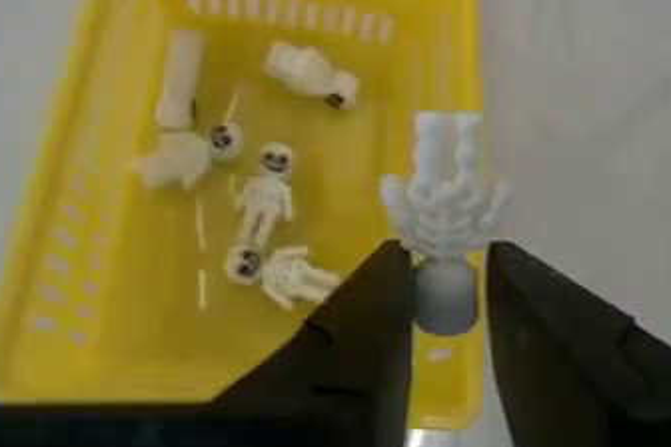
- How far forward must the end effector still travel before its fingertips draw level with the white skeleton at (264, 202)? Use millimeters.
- 95 mm
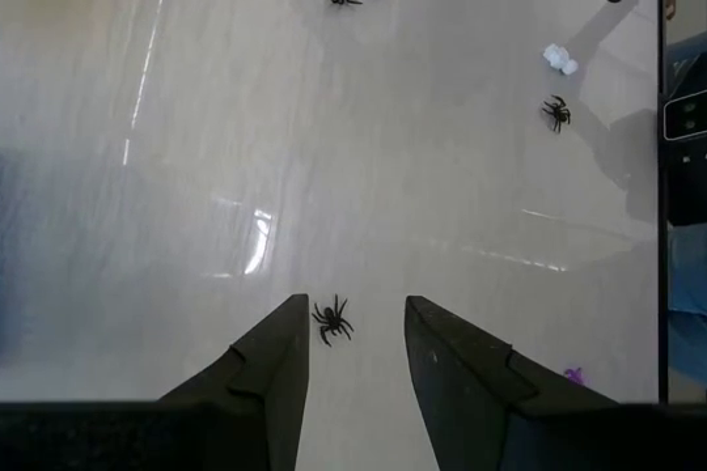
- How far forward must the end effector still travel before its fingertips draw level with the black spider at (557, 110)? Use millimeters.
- 312 mm
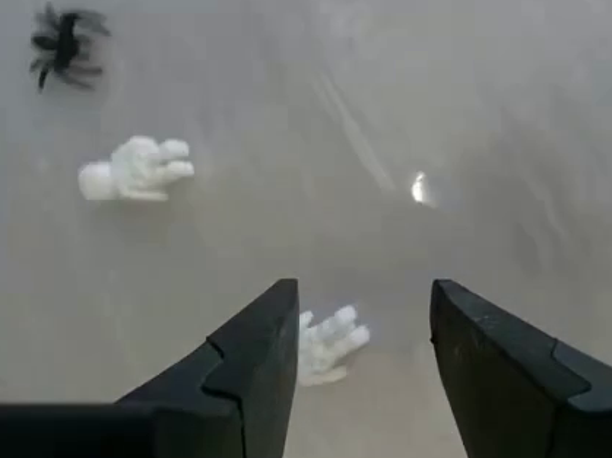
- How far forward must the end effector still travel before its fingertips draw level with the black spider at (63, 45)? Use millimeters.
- 67 mm
